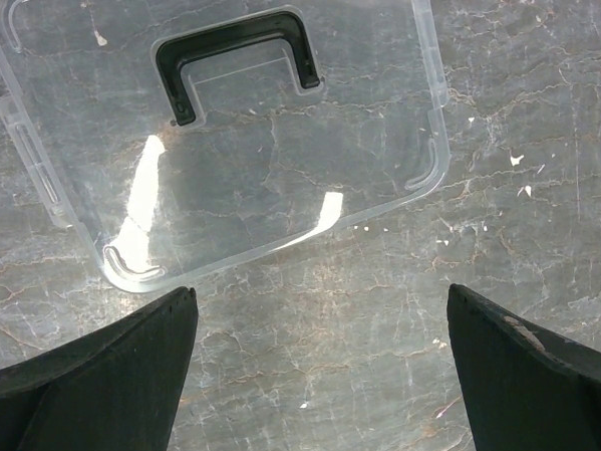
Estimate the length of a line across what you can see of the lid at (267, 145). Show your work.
Actual span ≈ 25.1 cm
Edge pixels: (16, 145), (446, 145)
Span in the image = 446 − 16 = 430 px
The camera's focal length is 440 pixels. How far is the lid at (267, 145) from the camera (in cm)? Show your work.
Distance = focal length × actual span / span in the image = 440 × 25.1 / 430 = 25.7 cm
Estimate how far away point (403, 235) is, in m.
0.295
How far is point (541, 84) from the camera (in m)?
0.295
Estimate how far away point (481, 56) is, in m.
0.280
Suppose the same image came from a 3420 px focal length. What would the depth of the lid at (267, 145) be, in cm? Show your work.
Distance = focal length × actual span / span in the image = 3420 × 25.1 / 430 = 199.6 cm
